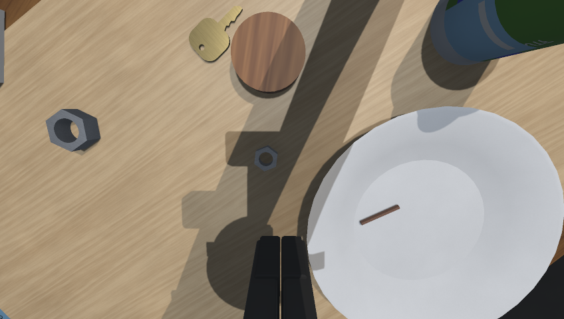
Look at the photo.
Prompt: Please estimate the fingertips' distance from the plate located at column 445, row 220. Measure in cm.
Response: 14.8 cm.

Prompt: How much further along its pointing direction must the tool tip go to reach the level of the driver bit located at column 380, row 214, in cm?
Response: 6.7 cm.

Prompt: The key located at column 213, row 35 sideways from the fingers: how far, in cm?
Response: 4.6 cm left.

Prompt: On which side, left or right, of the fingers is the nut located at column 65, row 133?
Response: Left.

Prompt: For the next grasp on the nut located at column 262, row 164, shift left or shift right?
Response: Left.

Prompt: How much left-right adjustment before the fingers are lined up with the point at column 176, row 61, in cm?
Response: 7.4 cm left.

